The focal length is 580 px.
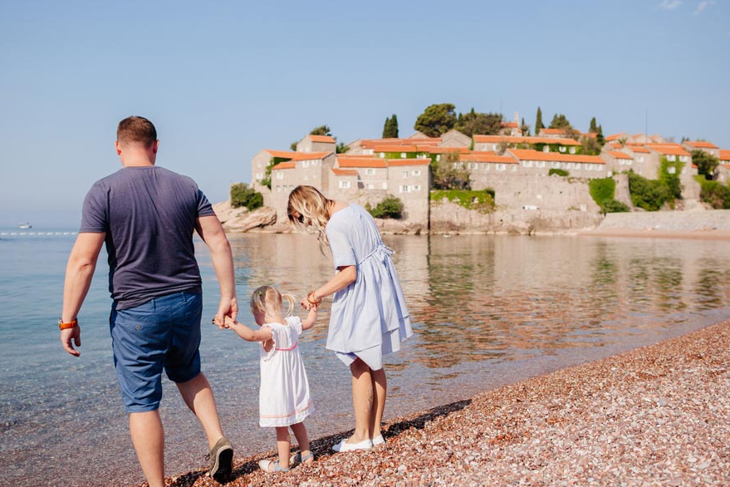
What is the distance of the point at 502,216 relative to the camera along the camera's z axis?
2765 inches

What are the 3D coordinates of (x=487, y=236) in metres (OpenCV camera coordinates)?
(13.88, -0.84, 66.31)

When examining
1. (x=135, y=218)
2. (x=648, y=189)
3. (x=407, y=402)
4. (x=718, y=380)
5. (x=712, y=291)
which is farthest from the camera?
(x=648, y=189)

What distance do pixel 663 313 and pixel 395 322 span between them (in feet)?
39.6

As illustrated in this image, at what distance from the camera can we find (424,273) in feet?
84.8

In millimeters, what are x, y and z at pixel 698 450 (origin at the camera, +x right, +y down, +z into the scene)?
(2235, 1387, 4021)

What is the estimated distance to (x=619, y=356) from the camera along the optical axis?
8912 mm

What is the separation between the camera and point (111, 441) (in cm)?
623

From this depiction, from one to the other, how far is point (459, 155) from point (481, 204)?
6.75m

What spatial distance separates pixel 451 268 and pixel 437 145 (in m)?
51.4

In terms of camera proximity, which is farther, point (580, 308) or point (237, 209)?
point (237, 209)

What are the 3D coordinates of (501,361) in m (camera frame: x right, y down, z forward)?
(2.19, 1.90, 9.54)

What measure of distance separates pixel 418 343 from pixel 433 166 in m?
60.4

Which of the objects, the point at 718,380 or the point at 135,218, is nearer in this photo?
the point at 135,218

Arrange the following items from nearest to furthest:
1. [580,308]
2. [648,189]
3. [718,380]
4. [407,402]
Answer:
[718,380], [407,402], [580,308], [648,189]

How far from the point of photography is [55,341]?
12.2 m

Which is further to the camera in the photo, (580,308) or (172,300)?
(580,308)

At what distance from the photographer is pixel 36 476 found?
5.39m

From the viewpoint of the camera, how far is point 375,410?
15.8 feet

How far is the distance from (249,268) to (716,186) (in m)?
67.3

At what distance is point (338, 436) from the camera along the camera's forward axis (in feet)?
18.9

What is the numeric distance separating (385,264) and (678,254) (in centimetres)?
3598

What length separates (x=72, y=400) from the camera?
772 cm
